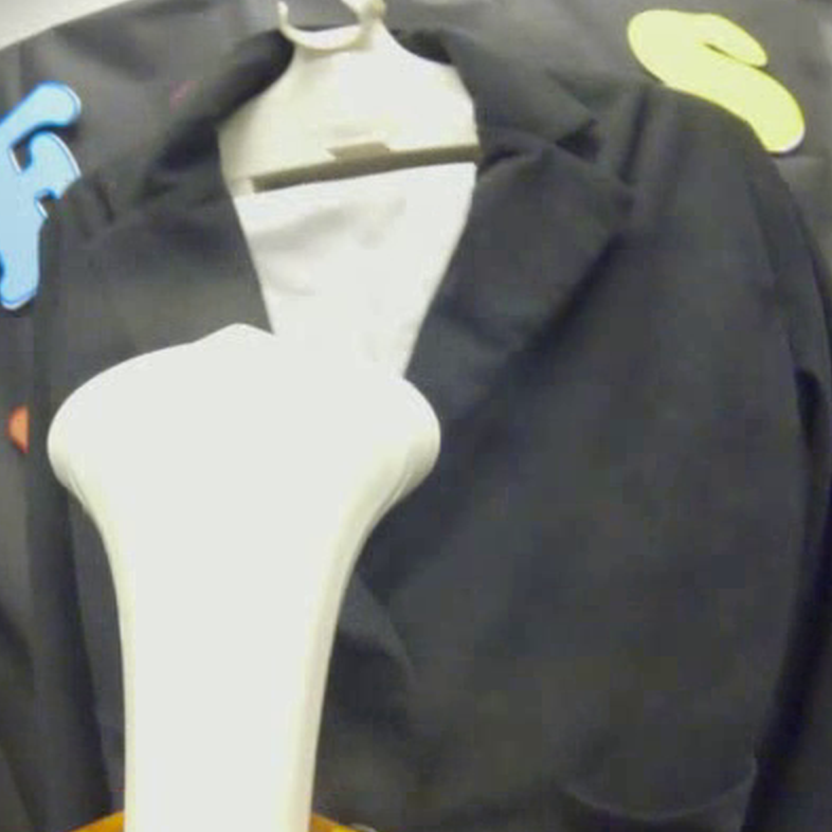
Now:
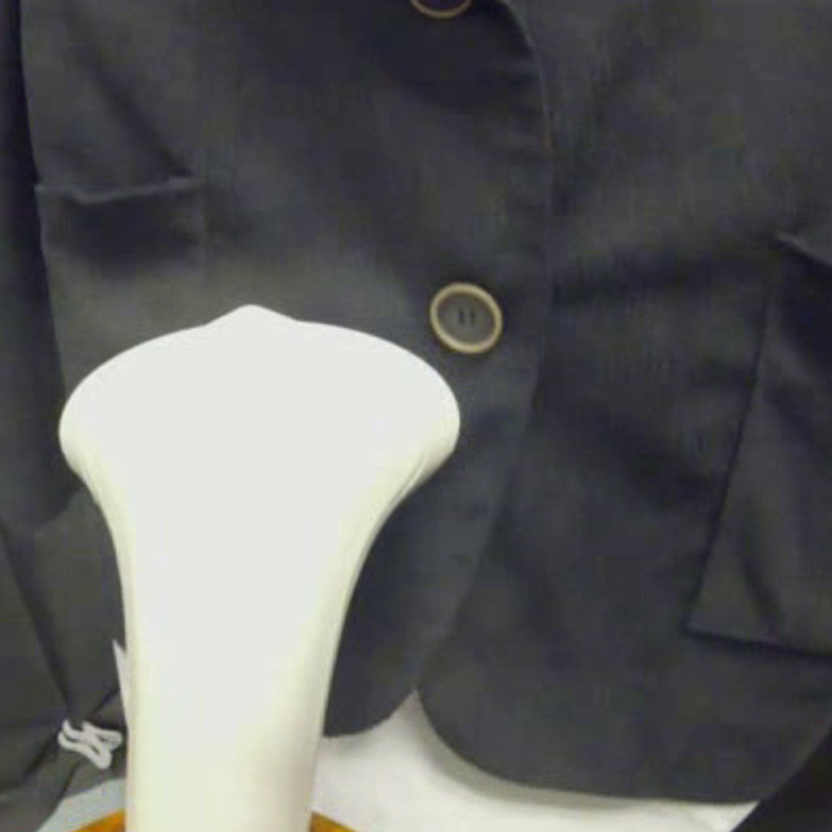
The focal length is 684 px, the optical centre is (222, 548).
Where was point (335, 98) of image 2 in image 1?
hidden
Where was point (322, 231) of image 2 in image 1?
hidden
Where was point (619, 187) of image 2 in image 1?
[461, 780]
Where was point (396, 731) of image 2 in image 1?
out of view
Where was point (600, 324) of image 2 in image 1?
out of view
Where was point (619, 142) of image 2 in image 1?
[465, 751]
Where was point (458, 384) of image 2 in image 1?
out of view
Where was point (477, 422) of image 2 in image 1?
out of view
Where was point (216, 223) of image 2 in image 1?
hidden
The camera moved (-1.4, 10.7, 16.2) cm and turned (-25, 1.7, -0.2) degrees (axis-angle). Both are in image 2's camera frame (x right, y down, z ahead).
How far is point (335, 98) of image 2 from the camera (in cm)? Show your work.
In image 1: hidden, so can't triangulate
Depth ≈ 16.7 cm
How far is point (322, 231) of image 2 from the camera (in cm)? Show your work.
In image 1: hidden, so can't triangulate
Depth ≈ 19.4 cm
